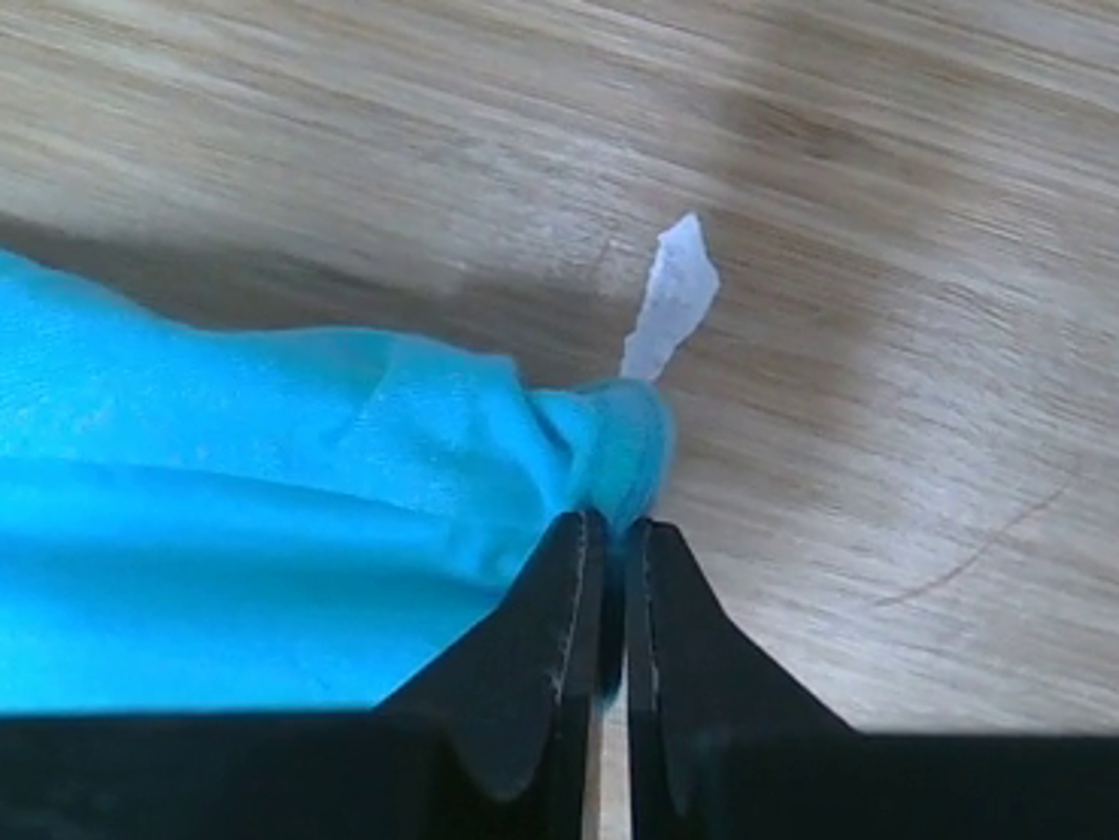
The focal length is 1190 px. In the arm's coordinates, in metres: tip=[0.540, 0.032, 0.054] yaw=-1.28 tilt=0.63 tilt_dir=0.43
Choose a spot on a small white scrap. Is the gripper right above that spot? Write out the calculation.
Small white scrap: at (683, 283)
Where the gripper would land: (629, 505)
Offset right in the image ≈ 0.006 m
Offset up in the image ≈ 0.028 m
Image right, in the arm's axes = (cos(yaw), sin(yaw)) = (cos(-1.28), sin(-1.28)) = (0.287, -0.958)
Image up, in the arm's axes = (-sin(yaw), cos(yaw)) = (0.958, 0.287)
Move = offset right × image right + offset up × image up = 0.006 × (0.287, -0.958) + 0.028 × (0.958, 0.287) = (0.029, 0.002) m
New position = tip + move = (0.540, 0.032) + (0.029, 0.002) = (0.569, 0.034) m
Distance to move = √(0.029² + 0.002²) = 0.029 m
Lined up (within 0.02 m)? 0.029 ≥ 0.02, so no
